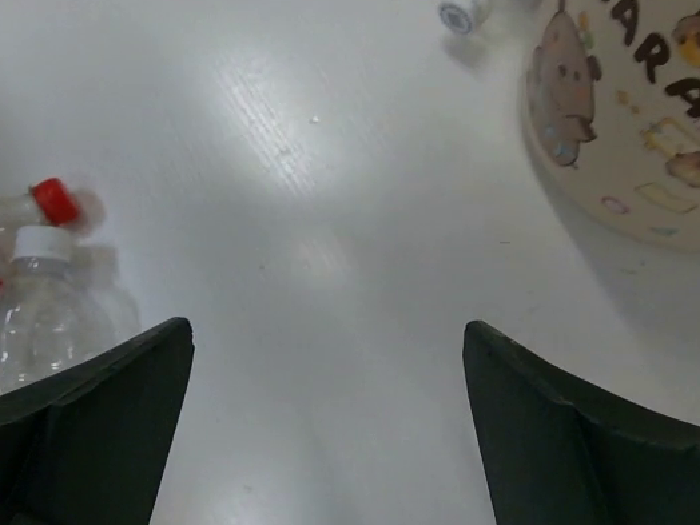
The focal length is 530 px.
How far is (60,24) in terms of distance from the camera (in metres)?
0.384

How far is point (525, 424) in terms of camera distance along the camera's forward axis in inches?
3.93

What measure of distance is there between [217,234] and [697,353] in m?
0.319

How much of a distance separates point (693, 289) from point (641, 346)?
51 millimetres

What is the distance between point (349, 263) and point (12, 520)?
0.924ft

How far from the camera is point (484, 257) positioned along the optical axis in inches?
13.51

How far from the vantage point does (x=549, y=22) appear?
10.52 inches

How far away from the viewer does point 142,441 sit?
0.376ft

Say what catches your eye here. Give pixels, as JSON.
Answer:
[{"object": "clear bottle", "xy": [47, 310]}]

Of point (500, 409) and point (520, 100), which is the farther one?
point (520, 100)

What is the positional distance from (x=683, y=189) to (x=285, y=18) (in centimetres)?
28.1

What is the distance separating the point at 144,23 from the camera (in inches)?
14.99

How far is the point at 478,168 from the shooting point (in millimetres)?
352

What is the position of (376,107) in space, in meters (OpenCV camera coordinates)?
(0.018, -0.107, 0.362)

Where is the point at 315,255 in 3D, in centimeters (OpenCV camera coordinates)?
(-2.3, -0.4, 34.8)

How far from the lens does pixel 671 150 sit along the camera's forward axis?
8.69 inches

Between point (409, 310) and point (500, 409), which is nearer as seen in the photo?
point (500, 409)
